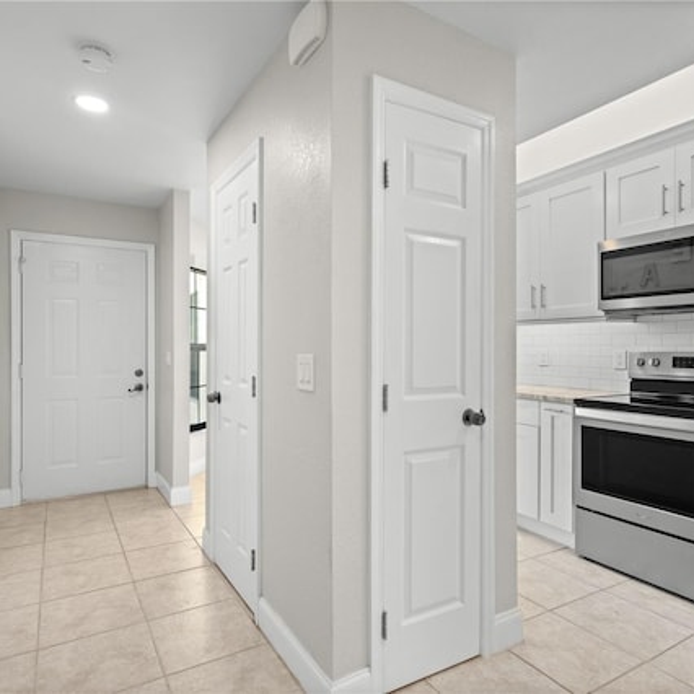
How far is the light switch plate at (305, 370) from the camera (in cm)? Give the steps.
Endpoints: (305, 353), (305, 391)
True span: about 14.2 cm
Apparent span = 391 - 353 = 38 px
Focal length: about 500 px
Depth = focal length * true span / apparent span = 500 * 14.2 / 38 = 186.8 cm
